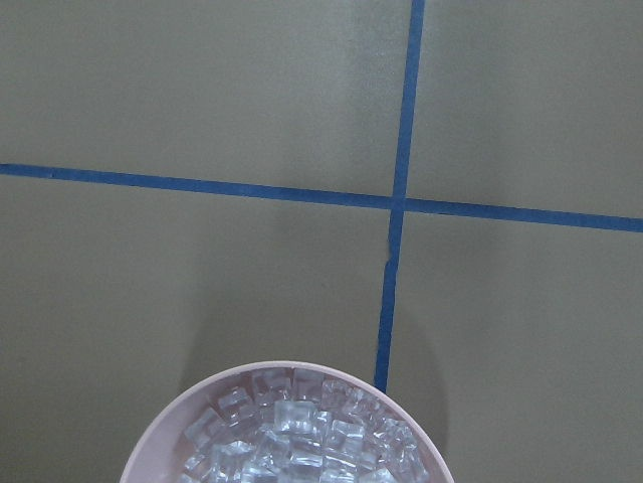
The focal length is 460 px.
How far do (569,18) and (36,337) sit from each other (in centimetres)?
49.7

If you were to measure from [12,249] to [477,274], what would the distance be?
38.1 centimetres

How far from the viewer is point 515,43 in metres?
0.36

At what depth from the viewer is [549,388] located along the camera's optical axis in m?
0.34

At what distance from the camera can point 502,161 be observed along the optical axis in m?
0.36

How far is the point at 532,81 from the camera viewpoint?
0.36 meters

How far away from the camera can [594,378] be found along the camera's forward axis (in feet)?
1.12

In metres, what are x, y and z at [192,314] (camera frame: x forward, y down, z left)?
(0.371, 0.059, 0.104)

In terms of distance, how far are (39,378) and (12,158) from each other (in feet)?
0.61

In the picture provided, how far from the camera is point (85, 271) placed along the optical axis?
38.2 centimetres

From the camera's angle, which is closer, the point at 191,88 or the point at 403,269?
the point at 403,269

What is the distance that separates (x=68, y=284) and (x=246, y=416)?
0.19m

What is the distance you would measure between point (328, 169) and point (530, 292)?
181 millimetres

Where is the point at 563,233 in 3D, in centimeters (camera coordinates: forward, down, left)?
(35.0, -0.5, -18.1)

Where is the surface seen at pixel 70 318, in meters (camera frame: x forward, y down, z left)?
(0.380, 0.064, 0.206)

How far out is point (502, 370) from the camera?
1.138 feet

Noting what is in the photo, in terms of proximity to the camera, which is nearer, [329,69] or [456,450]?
[456,450]

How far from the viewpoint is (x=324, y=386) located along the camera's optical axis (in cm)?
30.1

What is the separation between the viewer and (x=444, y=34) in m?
0.37

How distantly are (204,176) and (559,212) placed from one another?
10.96 inches
